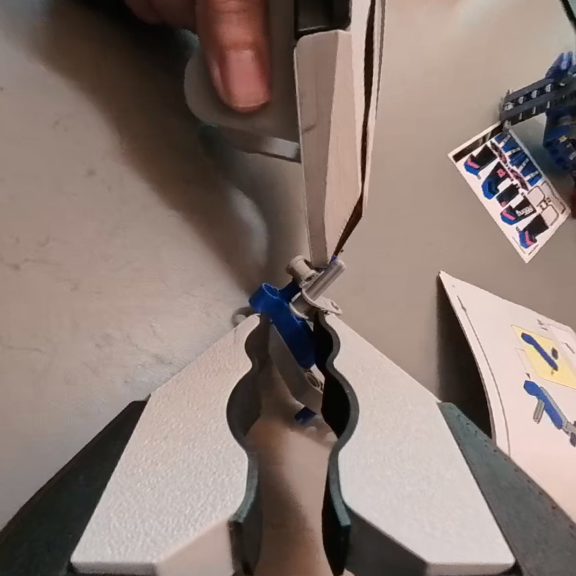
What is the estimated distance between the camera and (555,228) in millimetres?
287

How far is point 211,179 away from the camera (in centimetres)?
18.0

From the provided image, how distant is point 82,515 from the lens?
0.213 feet

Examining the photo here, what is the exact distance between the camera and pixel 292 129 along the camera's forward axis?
0.473 ft
